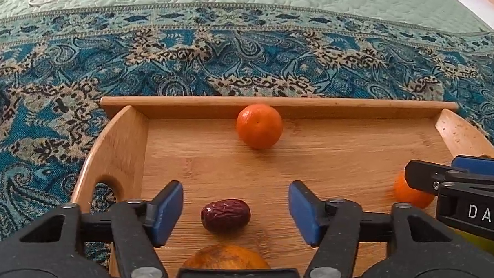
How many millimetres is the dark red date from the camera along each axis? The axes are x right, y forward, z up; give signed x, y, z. (-6, 181, -64)
